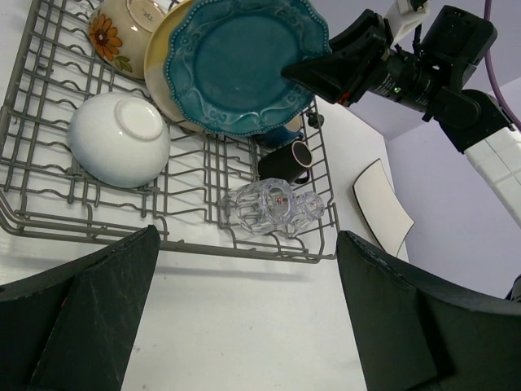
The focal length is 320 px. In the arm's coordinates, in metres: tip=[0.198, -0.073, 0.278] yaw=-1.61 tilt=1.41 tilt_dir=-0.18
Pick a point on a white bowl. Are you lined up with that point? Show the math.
White bowl: at (118, 138)
Spot straight below the gripper: (83, 301)
Offset right in the picture: about -0.023 m (measured in the arm's xy plane; from this camera angle, the point appears right of the landing spot)
Offset up in the picture: about 0.157 m
Picture right, in the arm's axes = (cos(yaw), sin(yaw)) = (cos(-1.61), sin(-1.61)) = (-0.039, -0.999)
Picture up, in the arm's axes = (-sin(yaw), cos(yaw)) = (0.999, -0.039)
Move = offset right * picture right + offset up * picture up = -0.023 * (-0.039, -0.999) + 0.157 * (0.999, -0.039) = (0.158, 0.017) m
Target = tip + move = (0.198, -0.073) + (0.158, 0.017) = (0.356, -0.056) m
Distance to move = sqrt(0.158^2 + 0.017^2) = 0.159 m
Lined up (within 0.02 m)? 0.159 >= 0.02, so no
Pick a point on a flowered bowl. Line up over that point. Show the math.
Flowered bowl: at (122, 24)
Spot straight below the gripper: (83, 301)
Offset right in the picture: about -0.054 m (measured in the arm's xy plane; from this camera angle, the point appears right of the landing spot)
Offset up in the picture: about 0.326 m
Picture right, in the arm's axes = (cos(yaw), sin(yaw)) = (cos(-1.61), sin(-1.61)) = (-0.039, -0.999)
Picture up, in the arm's axes = (-sin(yaw), cos(yaw)) = (0.999, -0.039)
Move = offset right * picture right + offset up * picture up = -0.054 * (-0.039, -0.999) + 0.326 * (0.999, -0.039) = (0.328, 0.041) m
Target = tip + move = (0.198, -0.073) + (0.328, 0.041) = (0.526, -0.032) m
Distance to move = sqrt(0.328^2 + 0.041^2) = 0.331 m
Lined up before moving (within 0.02 m)? 0.331 >= 0.02, so no
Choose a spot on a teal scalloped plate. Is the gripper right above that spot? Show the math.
Teal scalloped plate: at (230, 49)
Spot straight below the gripper: (83, 301)
Offset right in the picture: about 0.051 m
Offset up in the picture: about 0.277 m
Picture right, in the arm's axes = (cos(yaw), sin(yaw)) = (cos(-1.61), sin(-1.61)) = (-0.039, -0.999)
Picture up, in the arm's axes = (-sin(yaw), cos(yaw)) = (0.999, -0.039)
Move = offset right * picture right + offset up * picture up = 0.051 * (-0.039, -0.999) + 0.277 * (0.999, -0.039) = (0.275, -0.062) m
Target = tip + move = (0.198, -0.073) + (0.275, -0.062) = (0.473, -0.135) m
Distance to move = sqrt(0.275^2 + (-0.062)^2) = 0.282 m
Lined up (within 0.02 m)? 0.282 >= 0.02, so no
